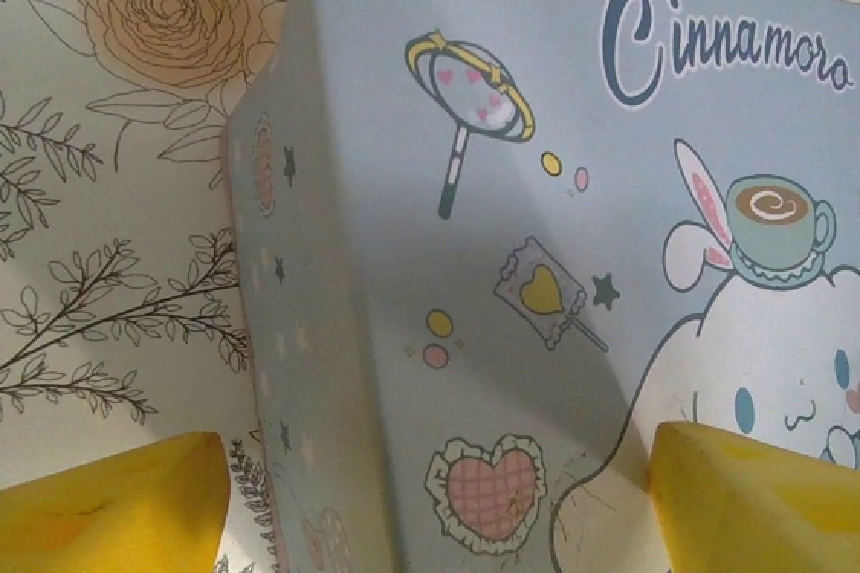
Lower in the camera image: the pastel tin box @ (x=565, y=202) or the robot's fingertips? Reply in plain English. The robot's fingertips are lower in the camera image.
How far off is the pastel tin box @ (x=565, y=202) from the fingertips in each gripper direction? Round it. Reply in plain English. To touch the pastel tin box @ (x=565, y=202), the robot must shift its gripper 2 centimetres right, 4 centimetres up and 2 centimetres forward.
